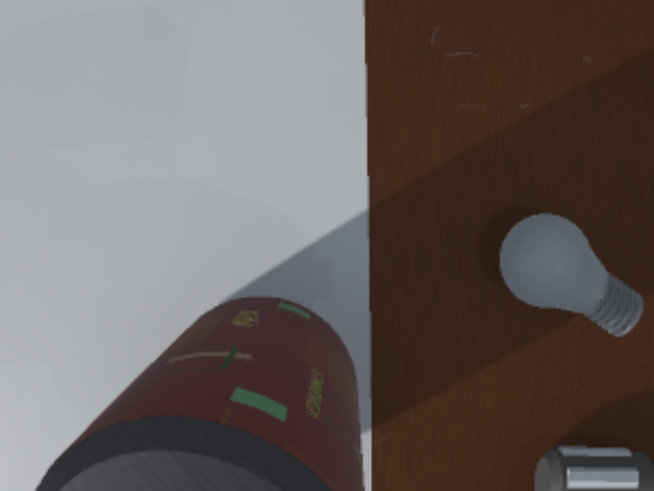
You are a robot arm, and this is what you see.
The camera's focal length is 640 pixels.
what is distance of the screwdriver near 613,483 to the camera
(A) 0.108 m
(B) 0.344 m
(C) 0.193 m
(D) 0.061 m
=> C
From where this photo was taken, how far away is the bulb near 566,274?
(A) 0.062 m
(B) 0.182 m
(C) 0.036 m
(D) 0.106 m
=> B
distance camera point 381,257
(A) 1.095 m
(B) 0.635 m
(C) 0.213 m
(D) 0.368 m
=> C
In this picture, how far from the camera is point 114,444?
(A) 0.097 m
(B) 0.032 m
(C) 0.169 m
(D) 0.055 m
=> A
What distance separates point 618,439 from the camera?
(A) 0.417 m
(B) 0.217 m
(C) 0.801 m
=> B
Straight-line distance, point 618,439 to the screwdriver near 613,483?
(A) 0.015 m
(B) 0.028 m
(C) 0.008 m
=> B
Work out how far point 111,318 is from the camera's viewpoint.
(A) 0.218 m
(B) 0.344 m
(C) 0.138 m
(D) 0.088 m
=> A
